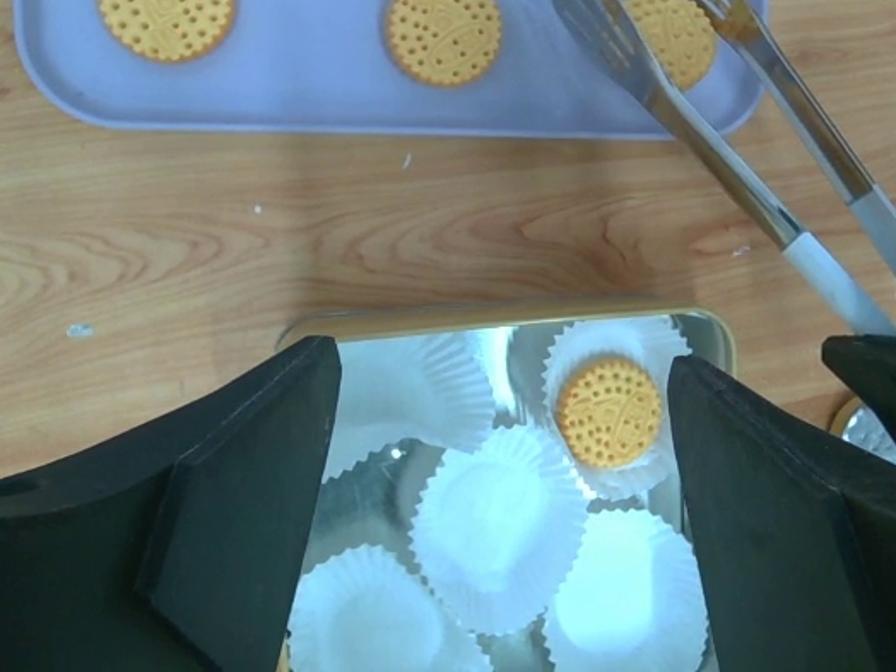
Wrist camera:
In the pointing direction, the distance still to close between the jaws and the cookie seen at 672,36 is 21 cm.
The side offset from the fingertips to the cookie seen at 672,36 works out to 7 cm right.
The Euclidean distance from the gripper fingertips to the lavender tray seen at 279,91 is 20 cm.
